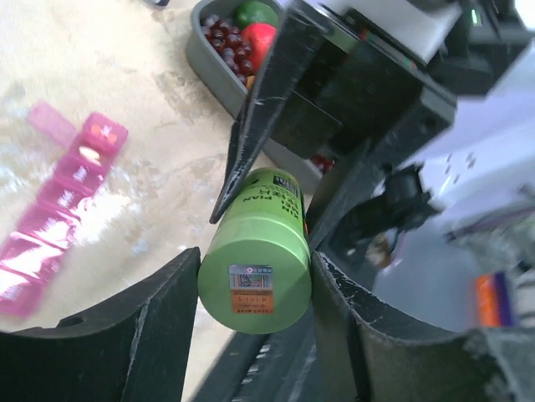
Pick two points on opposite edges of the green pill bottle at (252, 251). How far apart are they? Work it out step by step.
Physical span ≈ 4.3 cm
Edges: (207, 251), (308, 251)
Span in pixels = 308 − 207 = 101 px
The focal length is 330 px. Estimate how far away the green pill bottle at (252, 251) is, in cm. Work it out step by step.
Distance = focal length × physical span ÷ span in pixels = 330 × 4.3 ÷ 101 = 14.0 cm
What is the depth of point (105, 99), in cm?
36.9
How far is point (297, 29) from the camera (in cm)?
14.7
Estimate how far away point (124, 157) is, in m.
0.358
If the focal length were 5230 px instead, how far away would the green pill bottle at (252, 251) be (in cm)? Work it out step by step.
Distance = focal length × physical span ÷ span in pixels = 5230 × 4.3 ÷ 101 = 222.7 cm
